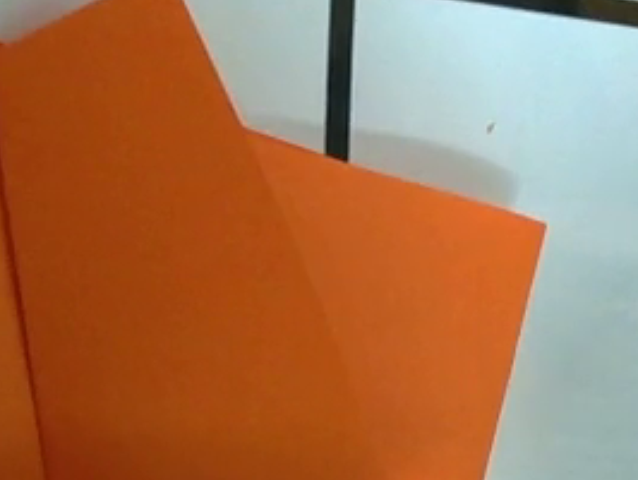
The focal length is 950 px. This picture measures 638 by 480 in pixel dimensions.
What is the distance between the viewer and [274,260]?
93mm

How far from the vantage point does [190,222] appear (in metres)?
0.088

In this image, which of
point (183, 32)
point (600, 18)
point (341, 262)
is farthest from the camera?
point (600, 18)

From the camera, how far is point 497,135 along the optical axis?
5.05 inches

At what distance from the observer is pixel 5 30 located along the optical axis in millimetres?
77

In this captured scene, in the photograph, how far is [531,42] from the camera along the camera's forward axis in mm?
131

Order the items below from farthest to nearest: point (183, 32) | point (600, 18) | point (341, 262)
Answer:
point (600, 18), point (341, 262), point (183, 32)

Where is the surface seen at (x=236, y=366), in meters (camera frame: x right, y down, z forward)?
(-0.008, 0.012, 0.092)

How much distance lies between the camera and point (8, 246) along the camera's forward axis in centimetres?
8.0

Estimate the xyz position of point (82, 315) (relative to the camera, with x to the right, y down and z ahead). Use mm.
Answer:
(-21, 7, 84)

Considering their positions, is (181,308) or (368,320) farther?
(368,320)

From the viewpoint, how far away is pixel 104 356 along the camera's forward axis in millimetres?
85

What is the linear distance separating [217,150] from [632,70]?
0.290 feet

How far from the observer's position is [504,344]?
133mm

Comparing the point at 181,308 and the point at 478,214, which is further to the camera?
the point at 478,214

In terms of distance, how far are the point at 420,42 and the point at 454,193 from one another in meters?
0.020

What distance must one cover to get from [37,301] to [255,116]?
30 mm

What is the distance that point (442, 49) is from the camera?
0.118 metres

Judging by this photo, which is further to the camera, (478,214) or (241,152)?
(478,214)

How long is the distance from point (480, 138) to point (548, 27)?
21 millimetres

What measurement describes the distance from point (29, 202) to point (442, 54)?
0.059 m

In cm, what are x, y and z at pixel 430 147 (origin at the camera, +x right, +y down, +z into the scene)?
(1.4, -1.1, 11.8)

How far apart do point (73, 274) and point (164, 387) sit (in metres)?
0.014
